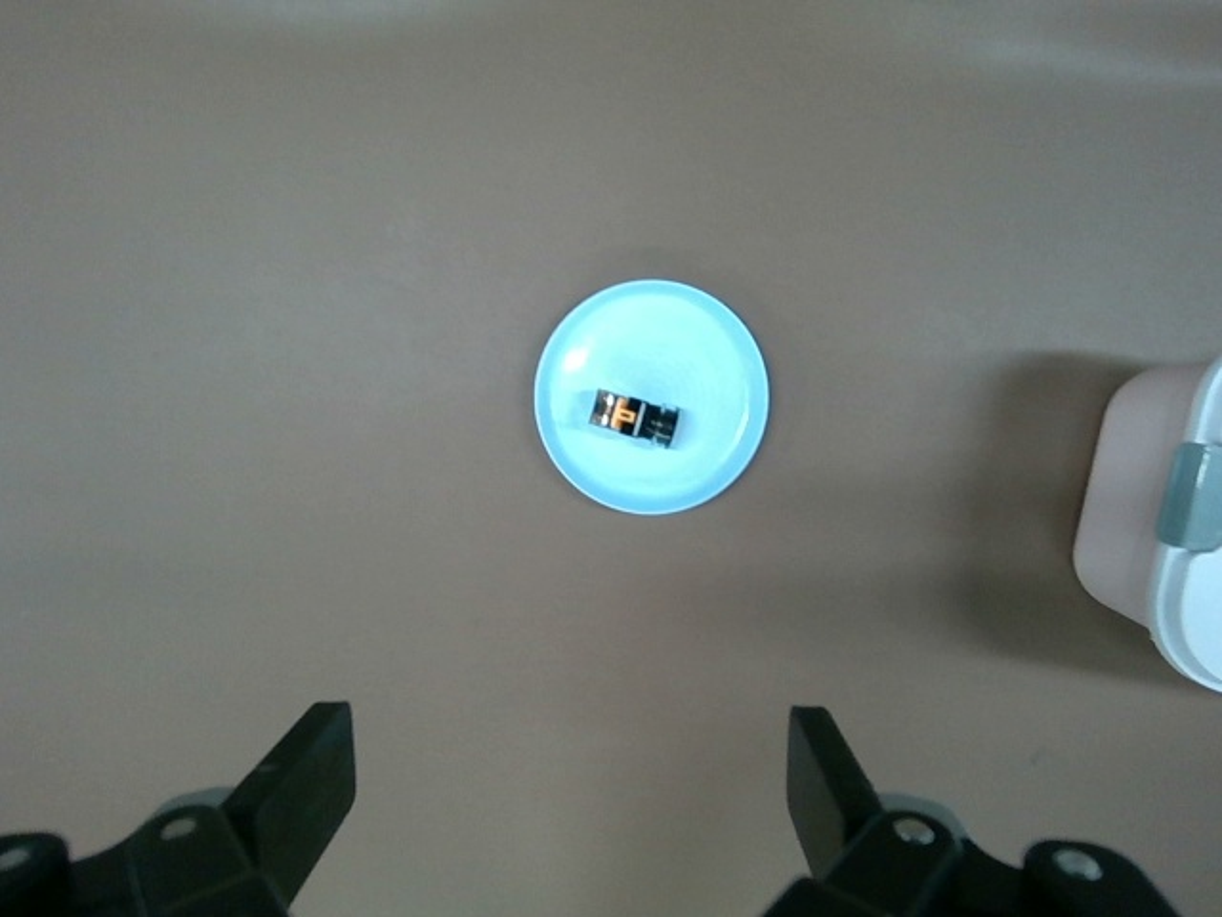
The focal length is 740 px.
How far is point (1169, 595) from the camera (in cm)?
45.6
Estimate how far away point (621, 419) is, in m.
0.571
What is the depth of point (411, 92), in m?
0.589
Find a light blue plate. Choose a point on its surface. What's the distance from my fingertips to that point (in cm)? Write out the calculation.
Where the fingertips would meet: at (570, 746), depth ≈ 16.4 cm
Light blue plate: at (659, 342), depth ≈ 59.9 cm
Ahead = object depth - fingertip depth = 59.9 - 16.4 = 43.5 cm
Right of the fingertips ≈ 4.5 cm
Down from the fingertips ≈ -16.2 cm
Straight-line distance = sqrt(ahead^2 + right^2 + down^2) = sqrt(43.5^2 + 4.5^2 + (-16.2)^2) = 46.6 cm
